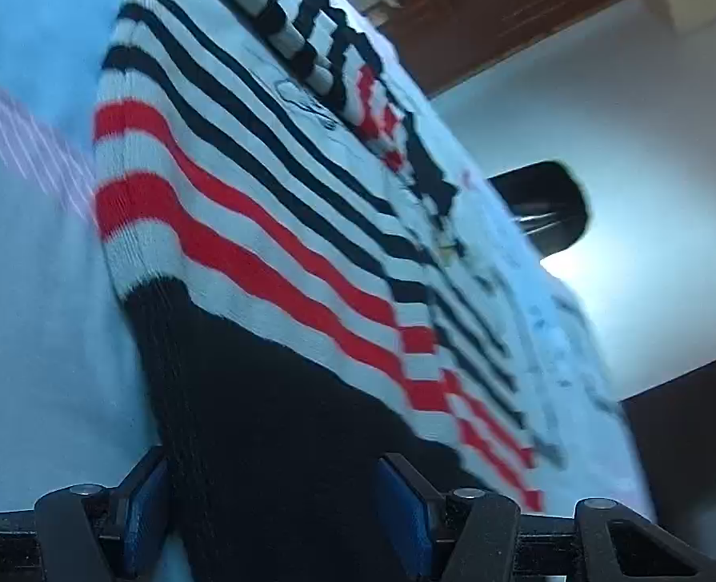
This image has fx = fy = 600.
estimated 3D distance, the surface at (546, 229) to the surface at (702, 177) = 96 centimeters
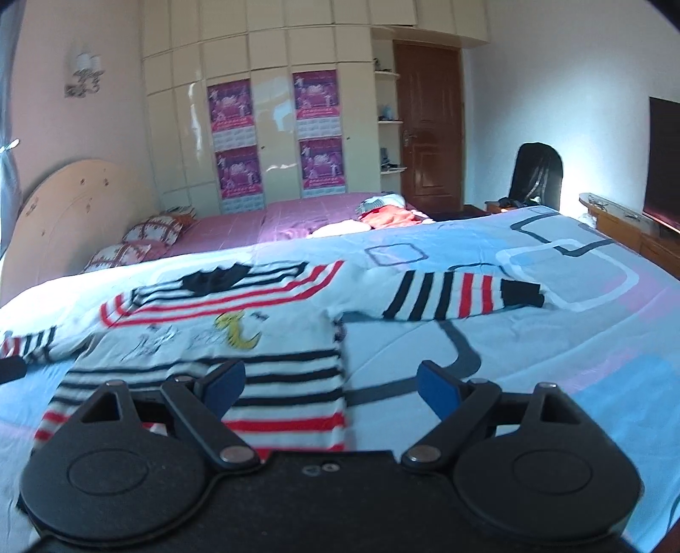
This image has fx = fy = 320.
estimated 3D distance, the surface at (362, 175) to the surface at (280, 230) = 157 centimeters
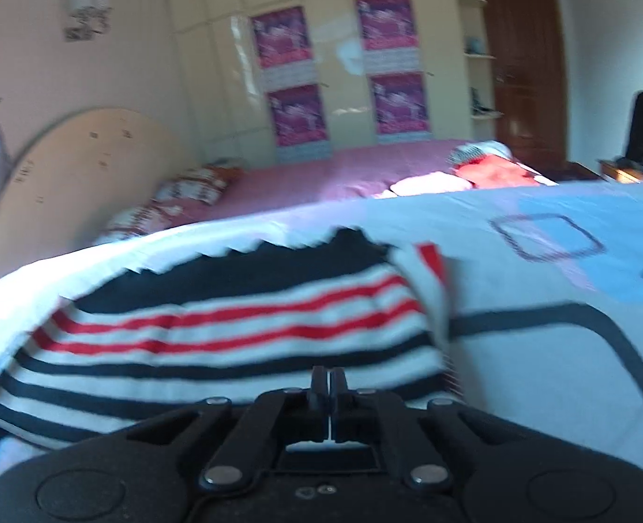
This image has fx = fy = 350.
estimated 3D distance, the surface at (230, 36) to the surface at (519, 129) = 259 centimeters
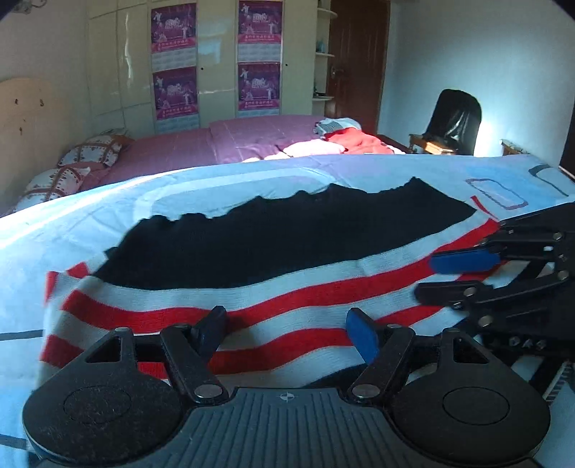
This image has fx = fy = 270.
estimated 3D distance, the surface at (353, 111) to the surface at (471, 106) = 154 centimeters
